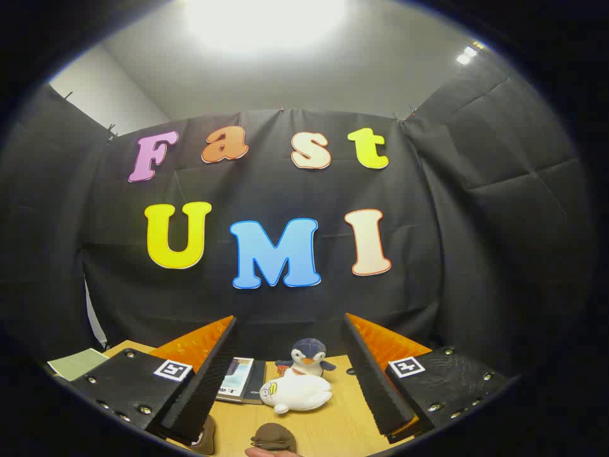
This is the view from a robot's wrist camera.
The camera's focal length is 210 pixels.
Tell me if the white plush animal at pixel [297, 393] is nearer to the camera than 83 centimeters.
yes
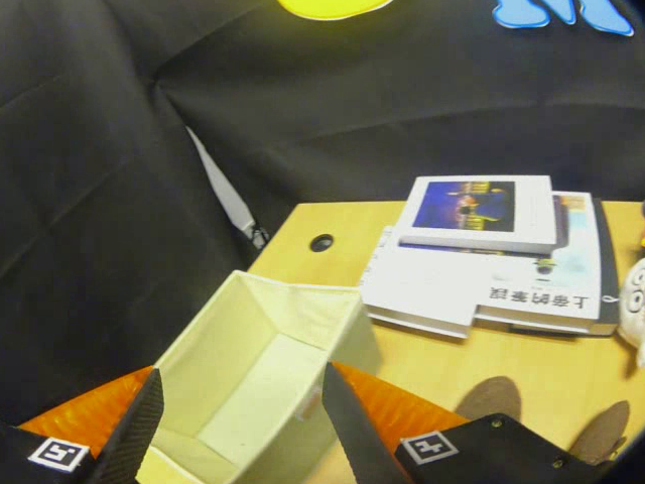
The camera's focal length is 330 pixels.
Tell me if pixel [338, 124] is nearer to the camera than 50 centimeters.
no
